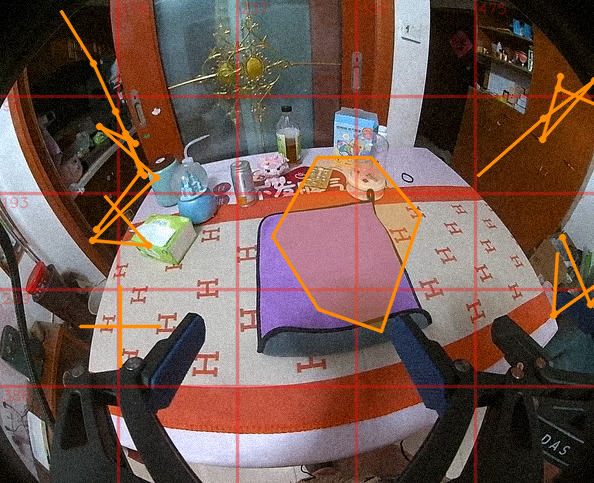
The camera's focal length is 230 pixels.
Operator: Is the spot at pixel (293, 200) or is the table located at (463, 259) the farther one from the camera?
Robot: the spot at pixel (293, 200)
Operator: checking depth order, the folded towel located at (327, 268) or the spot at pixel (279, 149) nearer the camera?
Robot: the folded towel located at (327, 268)
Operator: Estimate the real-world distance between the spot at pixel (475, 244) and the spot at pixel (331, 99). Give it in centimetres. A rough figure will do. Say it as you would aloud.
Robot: sixty-eight centimetres
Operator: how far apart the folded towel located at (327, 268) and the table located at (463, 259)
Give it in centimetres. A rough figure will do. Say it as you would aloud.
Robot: thirty-four centimetres
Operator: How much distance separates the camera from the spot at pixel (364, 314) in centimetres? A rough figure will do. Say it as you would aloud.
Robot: thirty-seven centimetres
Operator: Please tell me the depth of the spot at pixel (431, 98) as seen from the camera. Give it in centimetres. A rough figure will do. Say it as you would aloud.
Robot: two hundred twenty-four centimetres
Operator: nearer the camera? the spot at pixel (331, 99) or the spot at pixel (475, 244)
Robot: the spot at pixel (475, 244)
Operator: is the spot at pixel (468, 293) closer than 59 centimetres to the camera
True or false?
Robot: true
